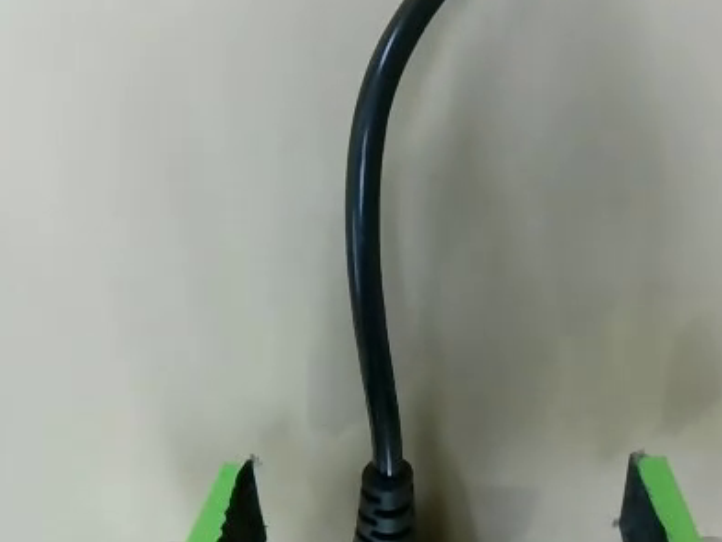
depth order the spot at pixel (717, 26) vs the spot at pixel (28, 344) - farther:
spot at pixel (28, 344)
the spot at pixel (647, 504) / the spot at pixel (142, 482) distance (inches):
5.5
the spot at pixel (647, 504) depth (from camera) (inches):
4.3
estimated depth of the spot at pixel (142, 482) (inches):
7.1
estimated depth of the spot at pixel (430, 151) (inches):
6.0
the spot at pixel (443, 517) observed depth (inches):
6.7
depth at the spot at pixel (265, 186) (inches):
6.3
